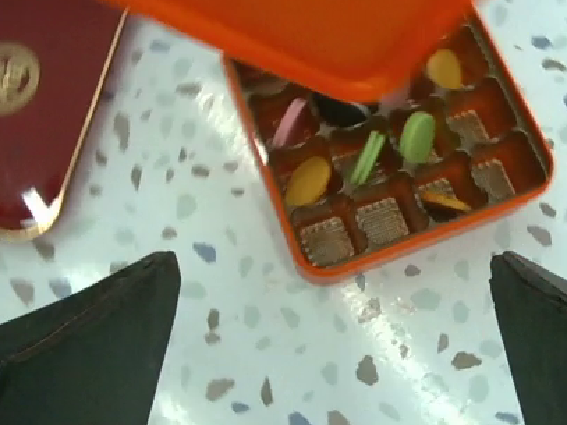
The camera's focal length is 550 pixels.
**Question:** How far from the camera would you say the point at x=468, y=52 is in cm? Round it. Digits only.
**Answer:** 38

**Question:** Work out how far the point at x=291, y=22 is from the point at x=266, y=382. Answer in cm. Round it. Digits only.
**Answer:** 25

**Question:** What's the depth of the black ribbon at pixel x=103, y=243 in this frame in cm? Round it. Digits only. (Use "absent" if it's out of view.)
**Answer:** absent

